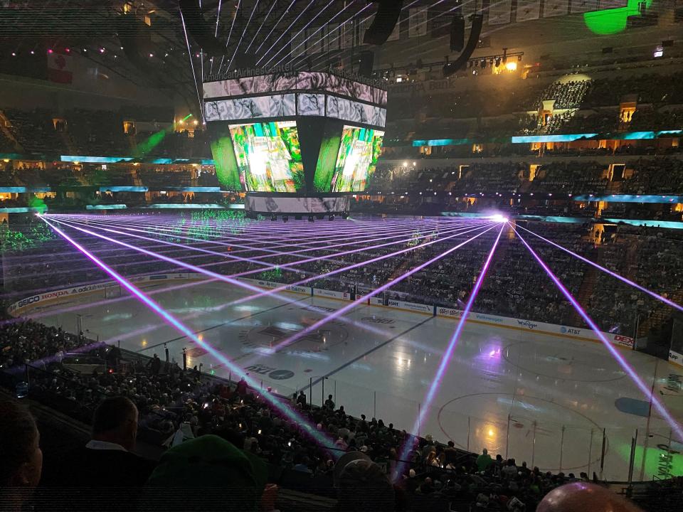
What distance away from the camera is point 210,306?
82.6ft

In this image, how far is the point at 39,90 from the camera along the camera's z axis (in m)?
35.9

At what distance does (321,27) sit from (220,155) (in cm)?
1535

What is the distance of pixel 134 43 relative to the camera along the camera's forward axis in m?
24.2

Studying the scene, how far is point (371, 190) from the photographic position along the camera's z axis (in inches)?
1500

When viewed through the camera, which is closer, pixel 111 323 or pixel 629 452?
pixel 629 452

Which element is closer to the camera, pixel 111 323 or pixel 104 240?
pixel 111 323

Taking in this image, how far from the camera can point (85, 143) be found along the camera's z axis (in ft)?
125

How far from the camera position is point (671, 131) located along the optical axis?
27125mm

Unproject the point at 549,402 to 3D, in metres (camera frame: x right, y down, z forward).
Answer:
(6.14, 4.34, 13.38)

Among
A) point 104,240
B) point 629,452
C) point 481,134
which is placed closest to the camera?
point 629,452

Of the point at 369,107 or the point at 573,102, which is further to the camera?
the point at 573,102

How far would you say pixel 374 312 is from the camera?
24.3 metres

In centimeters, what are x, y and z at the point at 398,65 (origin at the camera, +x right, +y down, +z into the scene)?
(500, -1662, 3956)

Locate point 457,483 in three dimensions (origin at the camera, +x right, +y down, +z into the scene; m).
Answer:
(1.82, 3.56, 7.08)

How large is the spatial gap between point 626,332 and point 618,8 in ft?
81.6

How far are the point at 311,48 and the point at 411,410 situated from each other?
94.0 ft

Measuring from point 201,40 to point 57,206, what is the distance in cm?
2342

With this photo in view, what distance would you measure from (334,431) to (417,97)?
37.0m

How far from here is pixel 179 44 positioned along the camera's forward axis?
31500mm

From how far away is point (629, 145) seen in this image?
3095 centimetres

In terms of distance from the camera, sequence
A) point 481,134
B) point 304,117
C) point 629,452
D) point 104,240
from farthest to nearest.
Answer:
1. point 481,134
2. point 104,240
3. point 304,117
4. point 629,452

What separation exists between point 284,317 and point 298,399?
38.9 ft
